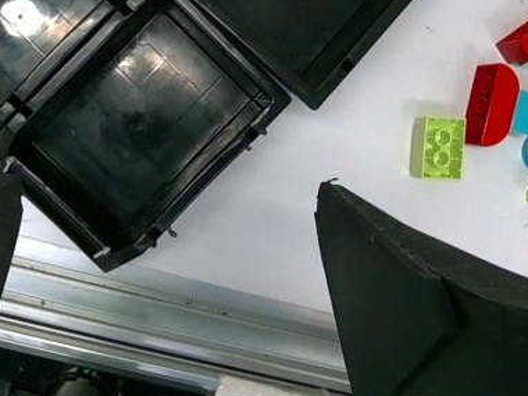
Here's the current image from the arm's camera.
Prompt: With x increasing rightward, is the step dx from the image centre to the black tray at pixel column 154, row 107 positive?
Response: No.

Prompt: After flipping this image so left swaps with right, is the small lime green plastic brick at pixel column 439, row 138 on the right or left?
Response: Left.

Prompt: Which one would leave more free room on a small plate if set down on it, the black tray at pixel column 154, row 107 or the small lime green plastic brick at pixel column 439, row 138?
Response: The small lime green plastic brick.

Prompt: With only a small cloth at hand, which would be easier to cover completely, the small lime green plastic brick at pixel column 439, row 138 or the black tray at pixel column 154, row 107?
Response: The small lime green plastic brick.

